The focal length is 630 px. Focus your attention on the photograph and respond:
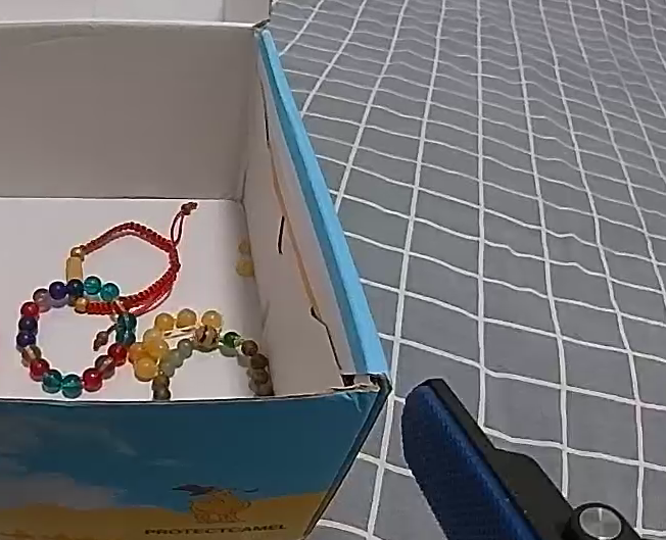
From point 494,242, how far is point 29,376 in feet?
0.974

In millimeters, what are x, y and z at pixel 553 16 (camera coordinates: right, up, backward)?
(337, 345, -823)

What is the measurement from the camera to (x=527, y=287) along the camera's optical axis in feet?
1.265

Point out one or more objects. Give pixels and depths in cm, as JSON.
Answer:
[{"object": "bed", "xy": [601, 213], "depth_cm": 47.3}]

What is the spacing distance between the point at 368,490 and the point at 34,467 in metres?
0.149

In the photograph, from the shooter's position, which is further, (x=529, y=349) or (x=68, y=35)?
(x=529, y=349)

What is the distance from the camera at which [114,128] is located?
0.337 metres

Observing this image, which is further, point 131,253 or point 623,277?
point 623,277

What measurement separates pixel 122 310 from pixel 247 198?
4.23 inches

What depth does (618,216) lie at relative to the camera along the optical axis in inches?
18.65

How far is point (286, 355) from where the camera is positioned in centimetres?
26.8

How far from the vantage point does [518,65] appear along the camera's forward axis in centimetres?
66.6

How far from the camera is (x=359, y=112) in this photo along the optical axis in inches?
20.27

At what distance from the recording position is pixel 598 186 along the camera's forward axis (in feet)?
1.658

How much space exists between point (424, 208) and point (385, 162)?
5.4 centimetres

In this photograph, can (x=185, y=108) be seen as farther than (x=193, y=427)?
Yes

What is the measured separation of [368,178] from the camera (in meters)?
0.436

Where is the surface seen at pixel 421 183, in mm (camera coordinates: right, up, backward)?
(65, 60, -448)
